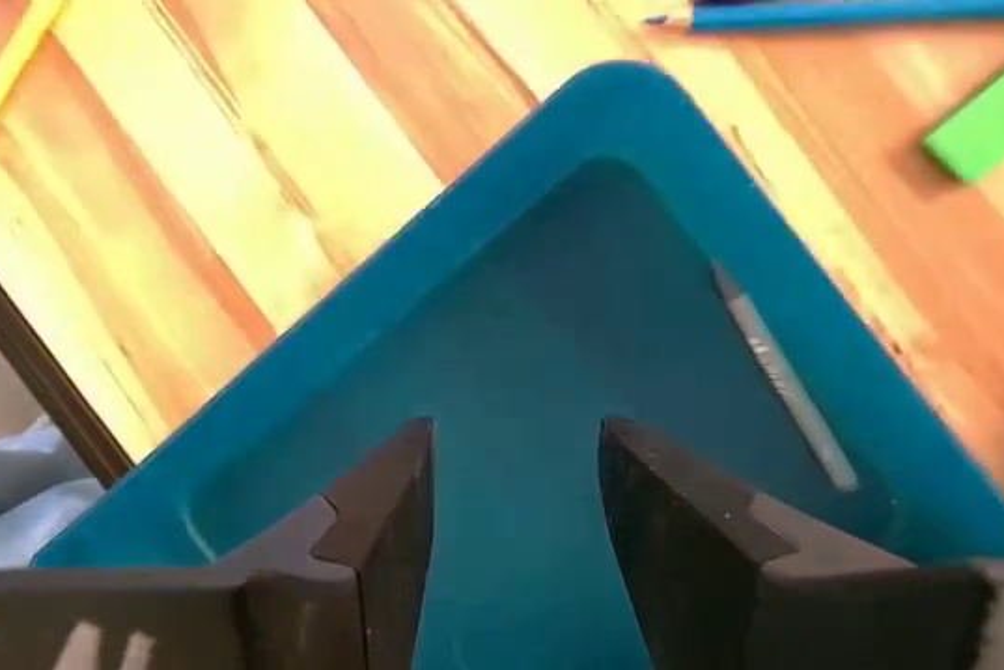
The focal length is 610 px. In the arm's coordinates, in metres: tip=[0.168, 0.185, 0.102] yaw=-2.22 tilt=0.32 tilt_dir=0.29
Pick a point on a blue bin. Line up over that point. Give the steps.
Blue bin: at (527, 320)
Going straight down, the gripper lands at: (579, 337)
Gap right in the image ≈ -0.019 m
Gap up in the image ≈ 0.005 m
Image right, in the arm's axes = (cos(yaw), sin(yaw)) = (cos(-2.22), sin(-2.22)) = (-0.605, -0.797)
Image up, in the arm's axes = (-sin(yaw), cos(yaw)) = (0.797, -0.605)
Move = gap right × image right + gap up × image up = -0.019 × (-0.605, -0.797) + 0.005 × (0.797, -0.605) = (0.015, 0.012) m
Target = tip + move = (0.168, 0.185) + (0.015, 0.012) = (0.183, 0.197) m
Length of the move = √(0.015² + 0.012²) = 0.019 m
Lined up already (within 0.02 m)? 0.019 < 0.02, so yes
